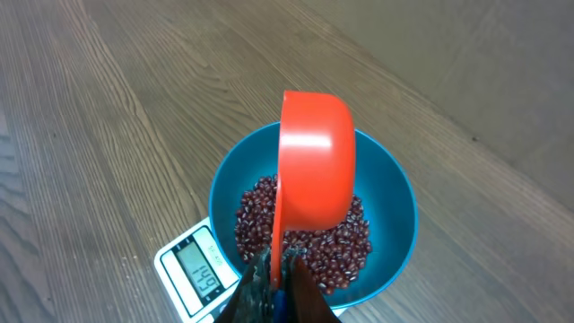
The distance between the camera and the surface at [57, 105] comes out to 0.413 metres.
The distance between the camera and the surface at [392, 307] comes out to 0.288 metres.
The distance between the camera and the surface at [291, 291] comes out to 0.068 metres.
The distance between the camera and the surface at [16, 192] comes out to 0.336 metres.
The distance between the camera and the surface at [136, 254] comes out to 0.304 metres.
The distance between the camera and the surface at [51, 19] comes out to 0.528 metres.
